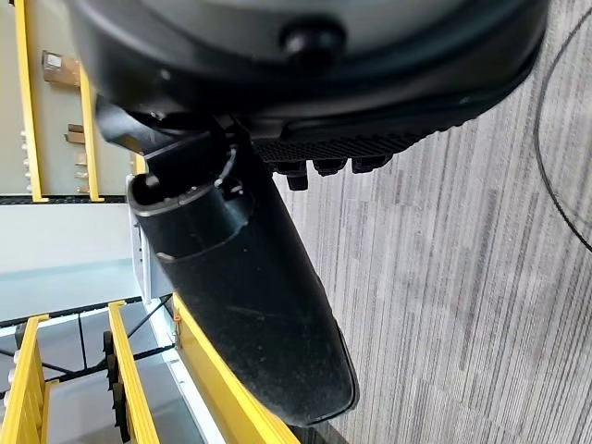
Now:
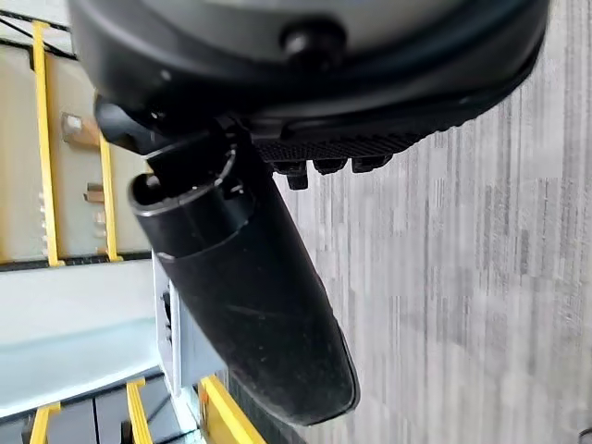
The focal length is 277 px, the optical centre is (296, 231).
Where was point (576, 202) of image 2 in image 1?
[428, 144]
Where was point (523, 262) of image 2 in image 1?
[394, 191]
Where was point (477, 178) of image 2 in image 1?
hidden
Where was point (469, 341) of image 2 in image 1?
[360, 253]
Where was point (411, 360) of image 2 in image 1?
[326, 273]
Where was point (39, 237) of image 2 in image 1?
[22, 174]
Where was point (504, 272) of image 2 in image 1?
[384, 199]
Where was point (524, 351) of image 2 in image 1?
[389, 256]
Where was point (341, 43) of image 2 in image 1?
on the gripper
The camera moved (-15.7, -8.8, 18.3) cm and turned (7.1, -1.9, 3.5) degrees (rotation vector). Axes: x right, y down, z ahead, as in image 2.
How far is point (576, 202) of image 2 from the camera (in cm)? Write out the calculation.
In image 1: (428, 144)
Lens distortion: small
With the camera's turn undone = (428, 144) rotated by (-7.1, 1.9, -3.5) degrees = (430, 171)
Parallax in x = 430 − 576 = -146 px
Pixels from centre = 430 − 296 = 134 px
Depth = (focal length × move right − pixels from centre × move ahead) ÷ parallax = (277 × (-15.7) − 134 × 18.3) ÷ (-146) = (-4348.9 − 2452.2) ÷ (-146) = -6801.1 ÷ (-146) = 46.6 cm
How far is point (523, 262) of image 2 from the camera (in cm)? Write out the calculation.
In image 1: (394, 191)
Lens distortion: small
With the camera's turn undone = (394, 191) rotated by (-7.1, 1.9, -3.5) degrees = (402, 219)
Parallax in x = 402 − 523 = -121 px
Pixels from centre = 402 − 296 = 106 px
Depth = (focal length × move right − pixels from centre × move ahead) ÷ parallax = (277 × (-15.7) − 106 × 18.3) ÷ (-121) = (-4348.9 − 1939.8) ÷ (-121) = -6288.7 ÷ (-121) = 52.0 cm
